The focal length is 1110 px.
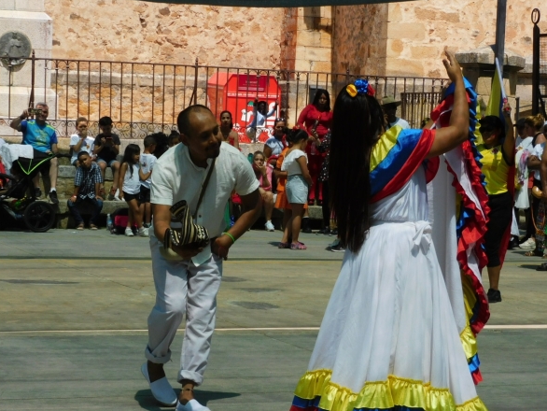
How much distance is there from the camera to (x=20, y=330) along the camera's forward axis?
8.26m

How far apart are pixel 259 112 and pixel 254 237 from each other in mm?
5731

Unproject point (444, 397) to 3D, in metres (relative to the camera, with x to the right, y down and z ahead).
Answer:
(0.78, 0.87, 5.08)

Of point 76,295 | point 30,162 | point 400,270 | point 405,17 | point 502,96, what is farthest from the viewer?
point 405,17

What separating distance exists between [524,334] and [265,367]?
2.56 metres

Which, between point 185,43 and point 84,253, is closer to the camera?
point 84,253

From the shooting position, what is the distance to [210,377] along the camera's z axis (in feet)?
22.4

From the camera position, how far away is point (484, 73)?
18.0 metres

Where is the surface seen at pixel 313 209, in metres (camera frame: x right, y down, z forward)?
(0.64, 0.07, 18.10)

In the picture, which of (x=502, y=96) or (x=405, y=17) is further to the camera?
(x=405, y=17)

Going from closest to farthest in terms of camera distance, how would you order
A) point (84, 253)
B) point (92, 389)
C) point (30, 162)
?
point (92, 389), point (84, 253), point (30, 162)

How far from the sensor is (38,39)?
19.9 meters

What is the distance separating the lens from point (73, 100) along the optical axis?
24022 millimetres

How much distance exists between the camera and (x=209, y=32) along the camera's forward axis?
27.4 meters

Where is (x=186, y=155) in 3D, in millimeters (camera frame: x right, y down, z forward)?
(-476, -272, 6064)

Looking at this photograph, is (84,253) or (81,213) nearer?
(84,253)

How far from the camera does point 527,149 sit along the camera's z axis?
51.8ft

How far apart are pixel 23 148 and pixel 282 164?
12.5 feet

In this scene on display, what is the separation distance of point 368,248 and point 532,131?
11.5 metres

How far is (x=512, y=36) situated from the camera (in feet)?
84.5

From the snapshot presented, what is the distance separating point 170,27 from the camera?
2713 centimetres

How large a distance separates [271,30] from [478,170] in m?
22.5

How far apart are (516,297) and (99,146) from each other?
28.7 feet
